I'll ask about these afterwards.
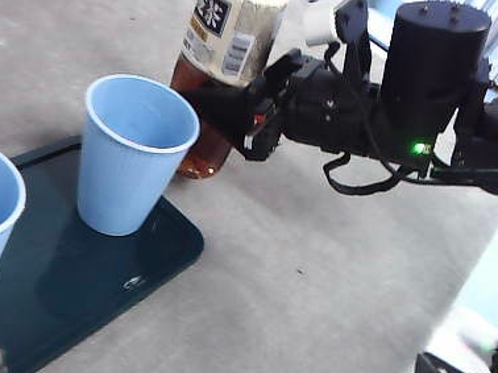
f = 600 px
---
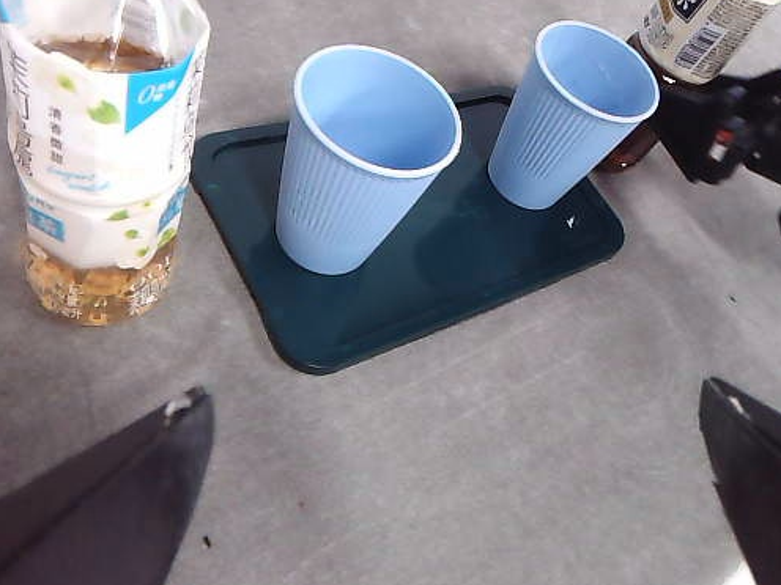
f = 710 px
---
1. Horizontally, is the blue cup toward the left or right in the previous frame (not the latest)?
left
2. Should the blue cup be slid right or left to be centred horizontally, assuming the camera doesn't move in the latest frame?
left
